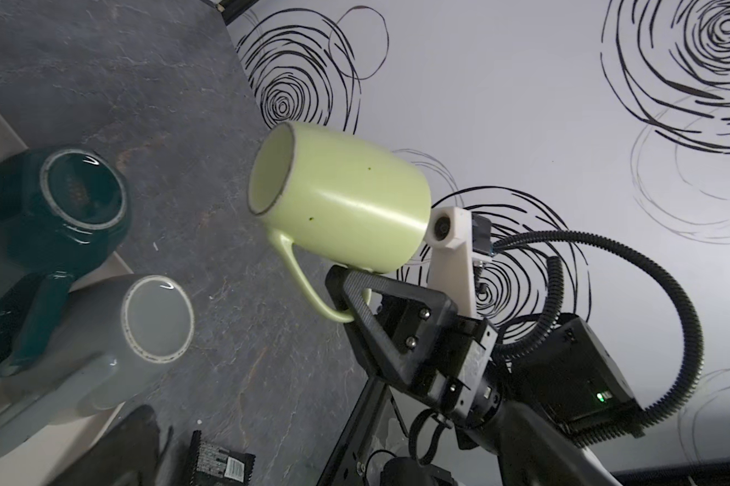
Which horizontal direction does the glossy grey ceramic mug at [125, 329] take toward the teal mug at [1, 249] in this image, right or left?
left
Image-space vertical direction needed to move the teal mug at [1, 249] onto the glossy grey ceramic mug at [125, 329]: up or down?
down
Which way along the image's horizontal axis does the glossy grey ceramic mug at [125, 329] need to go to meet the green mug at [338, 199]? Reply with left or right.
right
